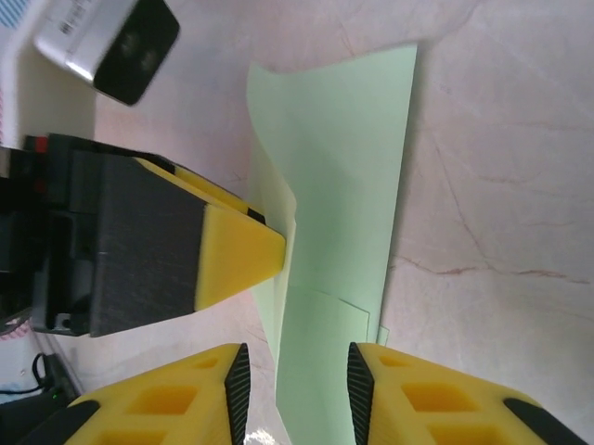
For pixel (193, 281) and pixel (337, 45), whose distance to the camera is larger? Farther: pixel (337, 45)
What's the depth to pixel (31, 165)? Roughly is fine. 5 in or so.
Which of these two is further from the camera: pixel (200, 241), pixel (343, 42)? That would be pixel (343, 42).
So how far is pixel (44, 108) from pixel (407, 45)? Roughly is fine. My estimate is 5 in.
